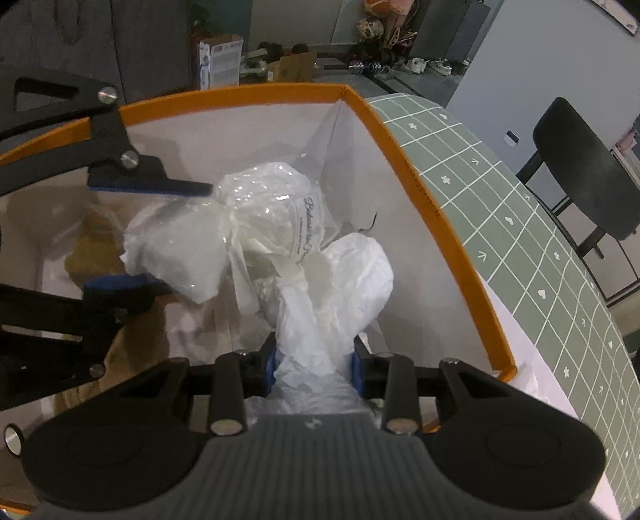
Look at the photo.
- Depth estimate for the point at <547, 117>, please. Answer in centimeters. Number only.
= 52.2
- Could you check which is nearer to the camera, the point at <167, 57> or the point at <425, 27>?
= point at <167, 57>
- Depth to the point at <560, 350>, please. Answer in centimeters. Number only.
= 26.2
